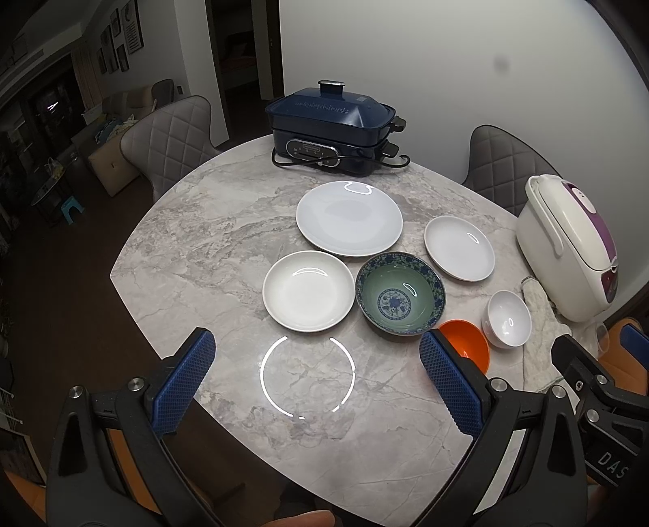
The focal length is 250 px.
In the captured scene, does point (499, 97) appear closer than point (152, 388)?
No

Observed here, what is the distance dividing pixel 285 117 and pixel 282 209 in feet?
0.81

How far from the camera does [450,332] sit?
1.145ft

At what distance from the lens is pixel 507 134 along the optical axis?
2.121 ft

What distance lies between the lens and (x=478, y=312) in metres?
0.40

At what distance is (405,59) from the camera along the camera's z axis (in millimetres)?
729

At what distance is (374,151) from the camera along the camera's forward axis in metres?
0.57

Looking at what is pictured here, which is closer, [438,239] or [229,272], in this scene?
[229,272]

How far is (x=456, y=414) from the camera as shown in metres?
0.07

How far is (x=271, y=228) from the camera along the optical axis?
1.712 ft

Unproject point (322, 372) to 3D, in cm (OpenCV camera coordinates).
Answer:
(0.9, 16.9, 35.1)

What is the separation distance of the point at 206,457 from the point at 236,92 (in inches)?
160.90

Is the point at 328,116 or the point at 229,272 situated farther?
the point at 328,116

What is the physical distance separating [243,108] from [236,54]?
90.0cm

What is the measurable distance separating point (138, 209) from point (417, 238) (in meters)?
2.08

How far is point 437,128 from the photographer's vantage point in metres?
0.86

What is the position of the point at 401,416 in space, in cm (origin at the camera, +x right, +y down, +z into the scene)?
(12.6, 23.1, 30.5)

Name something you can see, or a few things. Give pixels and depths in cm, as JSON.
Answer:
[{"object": "dark blue electric cooker", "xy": [333, 126], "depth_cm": 52.4}, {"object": "blue-and-green patterned bowl", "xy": [400, 298], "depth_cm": 41.2}, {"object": "marble table", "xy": [211, 243], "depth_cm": 50.0}, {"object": "large white plate", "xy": [349, 219], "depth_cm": 52.1}, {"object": "smaller white plate", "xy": [459, 248], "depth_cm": 48.6}, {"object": "orange bowl", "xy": [471, 345], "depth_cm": 33.7}]
